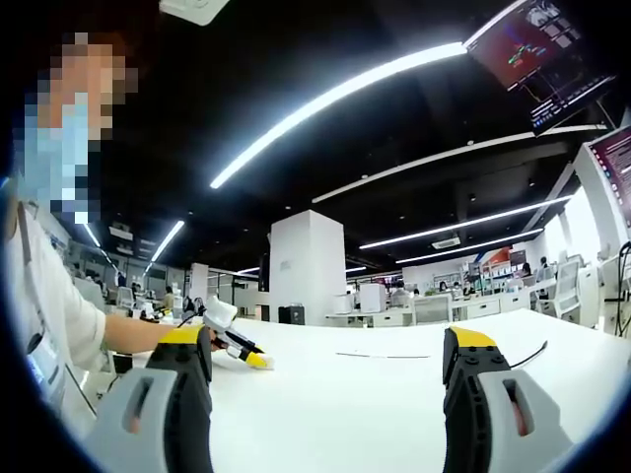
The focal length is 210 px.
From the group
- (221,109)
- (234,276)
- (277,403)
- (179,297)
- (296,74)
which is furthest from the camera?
(234,276)

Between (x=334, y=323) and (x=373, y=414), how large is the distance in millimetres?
3185

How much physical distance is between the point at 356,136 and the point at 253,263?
449.3 centimetres

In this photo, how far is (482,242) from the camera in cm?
500.9

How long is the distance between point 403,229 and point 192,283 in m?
6.152

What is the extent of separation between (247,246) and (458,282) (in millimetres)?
6065

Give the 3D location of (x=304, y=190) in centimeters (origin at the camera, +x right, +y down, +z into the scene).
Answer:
(-38.4, -85.3, 344.7)

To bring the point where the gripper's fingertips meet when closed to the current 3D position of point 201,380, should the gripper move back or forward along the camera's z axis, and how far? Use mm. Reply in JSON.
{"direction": "back", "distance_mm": 71}

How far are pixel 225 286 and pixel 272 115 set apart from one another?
5080mm

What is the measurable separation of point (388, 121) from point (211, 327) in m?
2.639

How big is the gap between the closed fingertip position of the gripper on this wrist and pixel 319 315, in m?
3.354

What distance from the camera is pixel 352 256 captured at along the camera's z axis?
214.28 inches

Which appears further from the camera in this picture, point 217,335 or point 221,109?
point 221,109

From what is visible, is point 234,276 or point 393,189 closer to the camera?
point 393,189

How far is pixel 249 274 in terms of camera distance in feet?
18.760

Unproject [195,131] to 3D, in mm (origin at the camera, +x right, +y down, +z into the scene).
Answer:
(-1680, -1405, 2003)

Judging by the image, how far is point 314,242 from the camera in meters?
3.636

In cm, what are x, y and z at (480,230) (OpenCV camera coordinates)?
(440.4, -31.3, 478.3)

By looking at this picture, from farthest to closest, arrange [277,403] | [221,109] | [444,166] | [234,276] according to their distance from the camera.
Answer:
[234,276]
[444,166]
[221,109]
[277,403]

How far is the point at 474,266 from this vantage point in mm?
4791

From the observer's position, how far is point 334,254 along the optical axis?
13.184ft

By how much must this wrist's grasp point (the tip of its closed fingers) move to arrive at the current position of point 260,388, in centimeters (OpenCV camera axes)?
(-13.4, 21.8, 17.2)

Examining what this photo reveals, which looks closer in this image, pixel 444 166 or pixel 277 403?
pixel 277 403

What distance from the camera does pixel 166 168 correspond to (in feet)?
8.041

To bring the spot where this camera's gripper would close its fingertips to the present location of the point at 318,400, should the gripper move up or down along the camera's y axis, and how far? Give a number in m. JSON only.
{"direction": "down", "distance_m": 0.204}

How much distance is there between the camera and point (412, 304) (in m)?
2.070

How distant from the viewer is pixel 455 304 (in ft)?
6.338
